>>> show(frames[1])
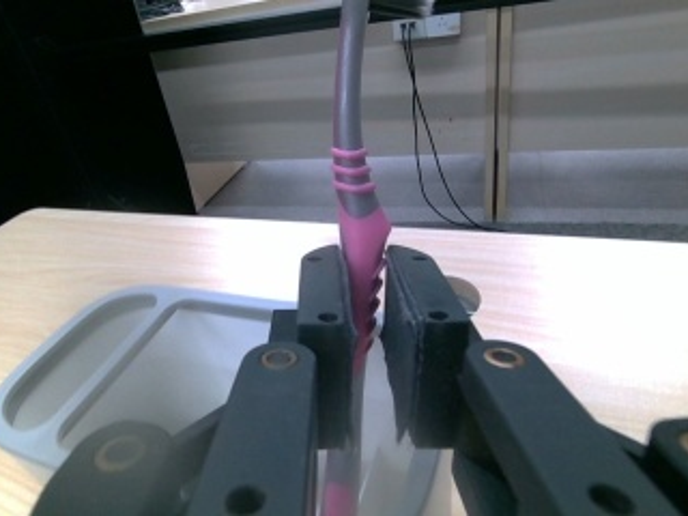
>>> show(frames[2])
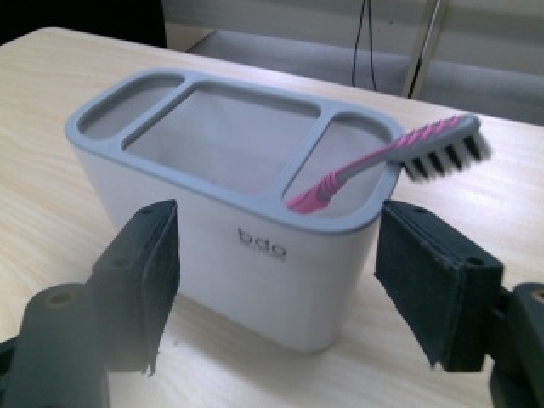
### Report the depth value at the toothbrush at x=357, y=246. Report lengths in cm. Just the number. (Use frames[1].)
10

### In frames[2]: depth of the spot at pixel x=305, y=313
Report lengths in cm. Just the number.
17

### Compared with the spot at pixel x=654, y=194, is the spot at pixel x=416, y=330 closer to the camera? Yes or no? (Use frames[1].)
yes

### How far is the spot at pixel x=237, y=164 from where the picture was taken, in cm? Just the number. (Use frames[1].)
222

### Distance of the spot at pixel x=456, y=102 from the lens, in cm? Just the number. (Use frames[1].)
138

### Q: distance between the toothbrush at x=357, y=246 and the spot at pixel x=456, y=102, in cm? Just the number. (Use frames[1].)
140

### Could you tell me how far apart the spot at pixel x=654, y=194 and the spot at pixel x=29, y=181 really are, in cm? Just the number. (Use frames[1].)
192

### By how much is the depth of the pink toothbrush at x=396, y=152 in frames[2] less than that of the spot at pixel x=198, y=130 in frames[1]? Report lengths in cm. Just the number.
158

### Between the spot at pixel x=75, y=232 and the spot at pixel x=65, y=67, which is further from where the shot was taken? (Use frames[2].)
spot at pixel x=65, y=67

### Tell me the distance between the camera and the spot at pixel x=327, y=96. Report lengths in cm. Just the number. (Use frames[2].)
40

